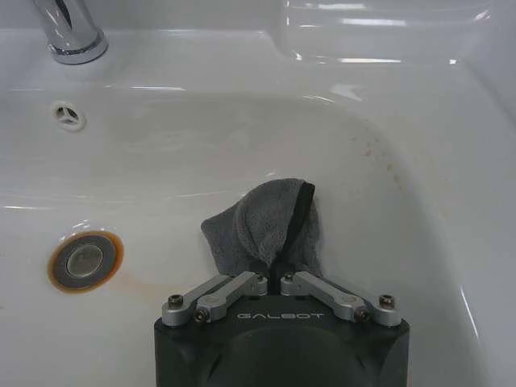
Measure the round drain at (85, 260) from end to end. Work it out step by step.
Physical span ≈ 6.8 cm
Edges: (49, 263), (121, 259)
Apparent span = √((121 - 49)² + (263 - 259)²) = 72 px
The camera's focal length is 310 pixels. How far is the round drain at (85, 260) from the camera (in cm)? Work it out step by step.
Distance from the camera = focal length · physical span / apparent span = 310 · 6.8 / 72 = 29.3 cm
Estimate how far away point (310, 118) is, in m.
0.25
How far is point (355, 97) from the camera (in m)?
0.24
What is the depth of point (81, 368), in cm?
24.1
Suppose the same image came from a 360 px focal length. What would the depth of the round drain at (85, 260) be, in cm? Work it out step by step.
Distance from the camera = focal length · physical span / apparent span = 360 · 6.8 / 72 = 34.0 cm
